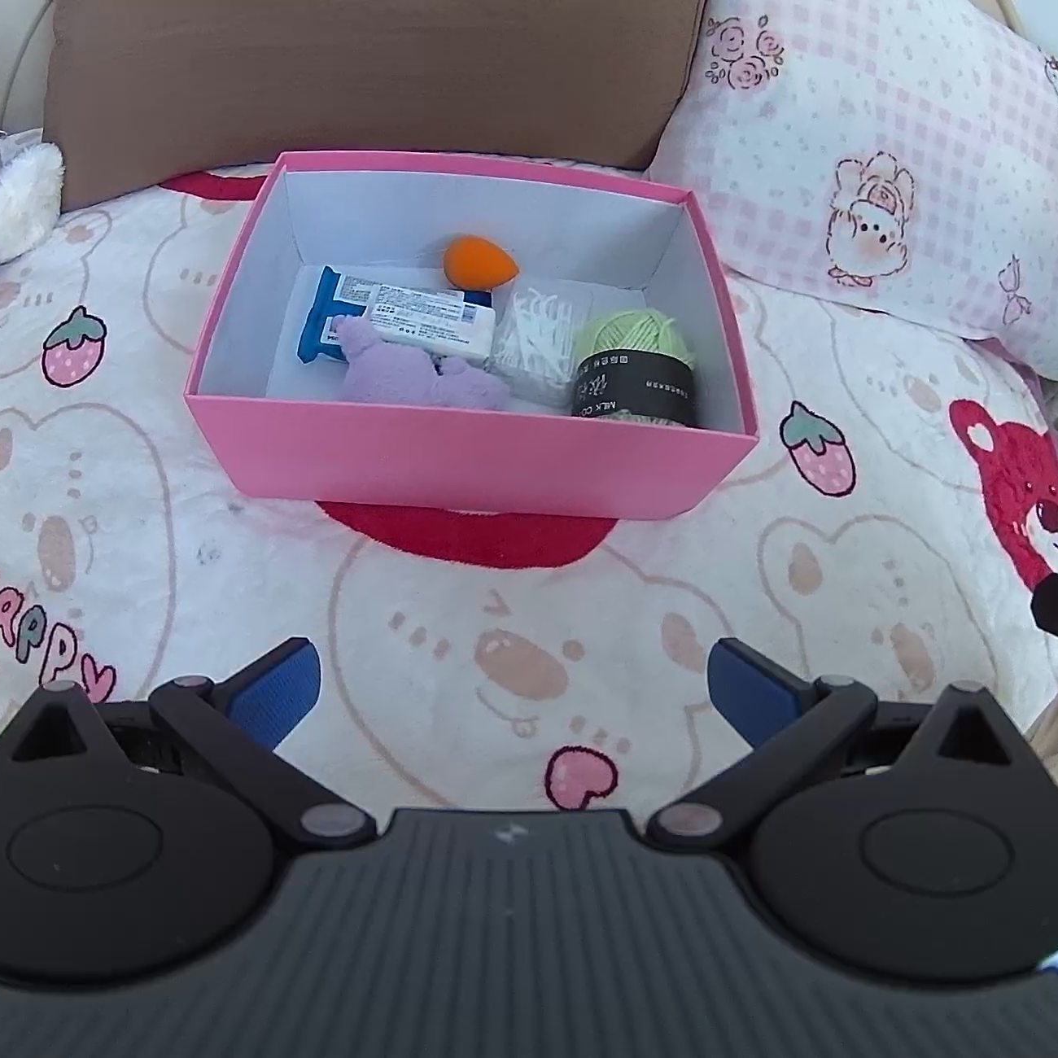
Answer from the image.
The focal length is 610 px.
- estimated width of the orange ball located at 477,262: 0.050 m
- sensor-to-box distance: 0.384 m
